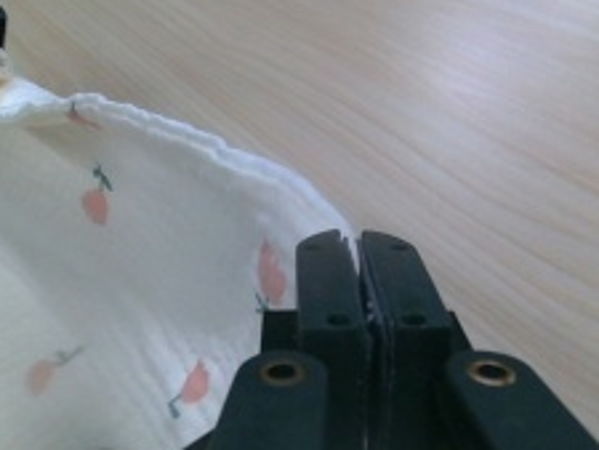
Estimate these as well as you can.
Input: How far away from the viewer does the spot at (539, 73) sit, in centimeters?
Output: 33.2 centimeters from the camera.
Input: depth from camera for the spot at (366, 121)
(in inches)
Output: Around 12.7 inches.
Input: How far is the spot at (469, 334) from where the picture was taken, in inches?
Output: Roughly 8.9 inches.
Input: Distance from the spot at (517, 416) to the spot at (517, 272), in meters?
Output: approx 0.196 meters
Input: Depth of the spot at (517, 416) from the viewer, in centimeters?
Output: 6.0 centimeters.
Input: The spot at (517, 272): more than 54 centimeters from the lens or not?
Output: Nope.
